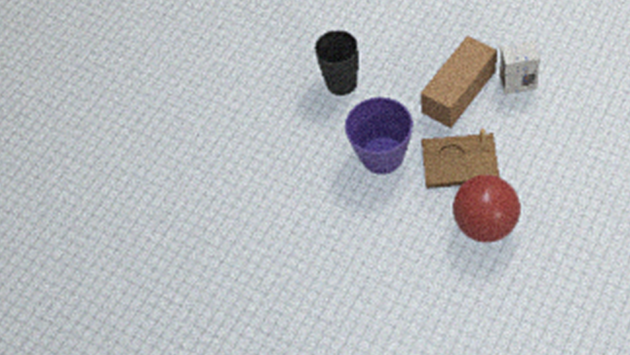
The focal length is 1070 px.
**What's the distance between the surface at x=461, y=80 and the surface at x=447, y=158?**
0.084 m.

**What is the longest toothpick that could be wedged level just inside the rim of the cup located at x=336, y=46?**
0.044 m.

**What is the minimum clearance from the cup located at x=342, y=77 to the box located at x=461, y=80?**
0.076 m.

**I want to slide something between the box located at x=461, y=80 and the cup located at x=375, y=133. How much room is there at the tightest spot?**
0.036 m.

